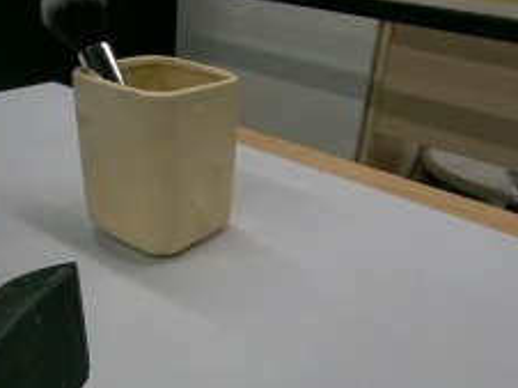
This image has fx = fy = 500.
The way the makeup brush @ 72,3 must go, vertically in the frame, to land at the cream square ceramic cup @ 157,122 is down.
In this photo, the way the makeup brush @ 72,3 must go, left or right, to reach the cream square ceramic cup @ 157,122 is right.
